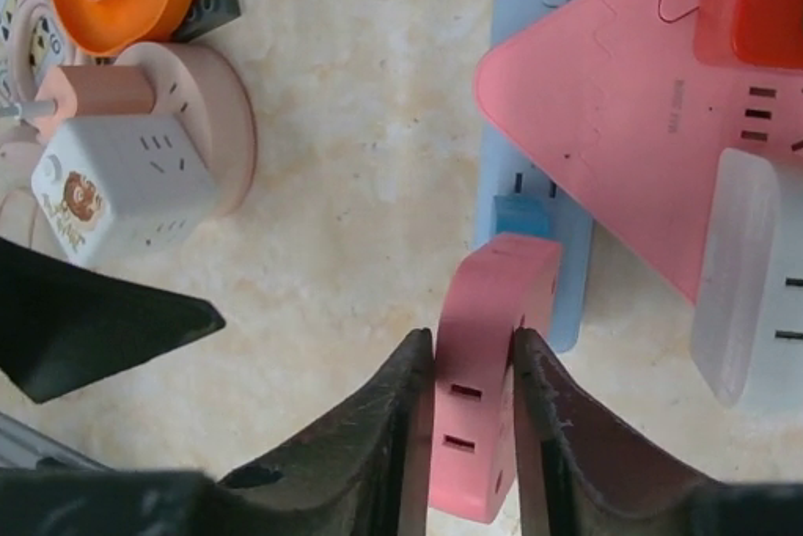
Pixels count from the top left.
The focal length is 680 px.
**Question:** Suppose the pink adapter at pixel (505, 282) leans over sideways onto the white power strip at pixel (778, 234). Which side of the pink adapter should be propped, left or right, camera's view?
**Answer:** Right.

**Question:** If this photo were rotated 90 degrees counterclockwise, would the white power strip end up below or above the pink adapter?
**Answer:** Above.

